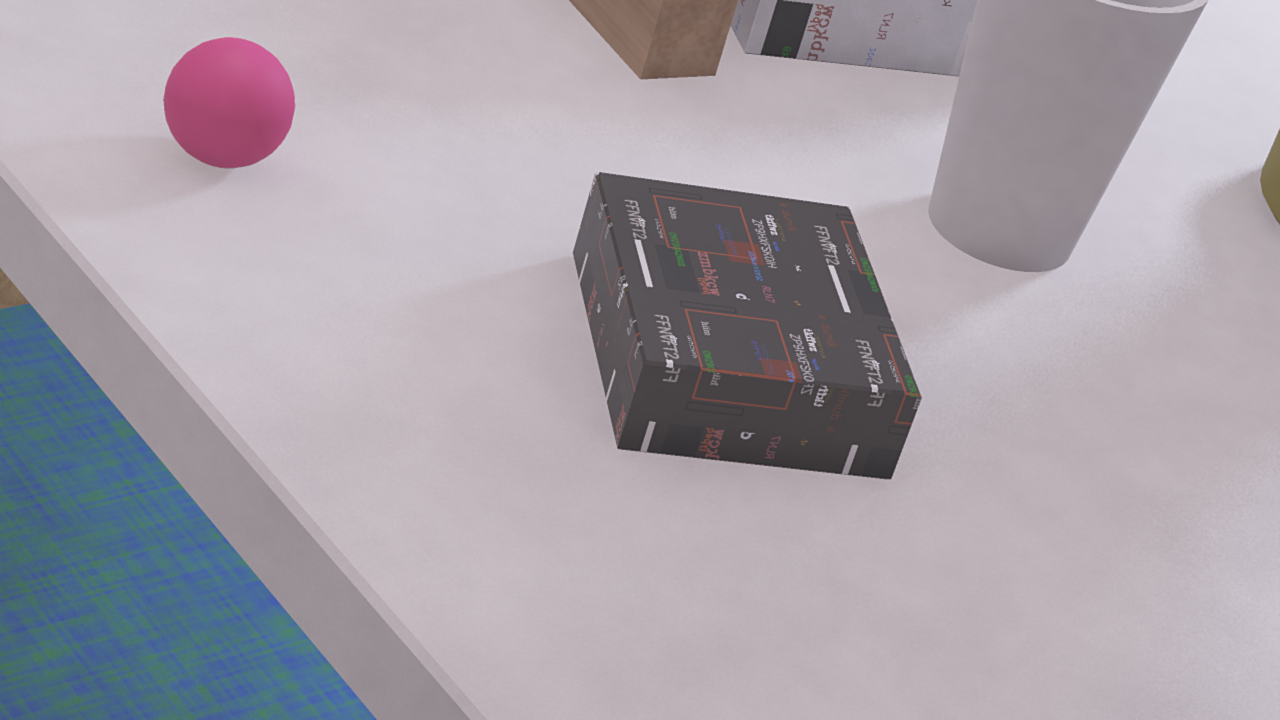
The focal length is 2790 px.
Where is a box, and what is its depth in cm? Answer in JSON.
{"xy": [741, 329], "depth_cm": 72.8}
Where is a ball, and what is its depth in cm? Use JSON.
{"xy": [229, 102], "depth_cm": 76.0}
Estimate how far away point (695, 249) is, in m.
0.755
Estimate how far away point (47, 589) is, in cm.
158.4
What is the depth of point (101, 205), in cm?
75.3
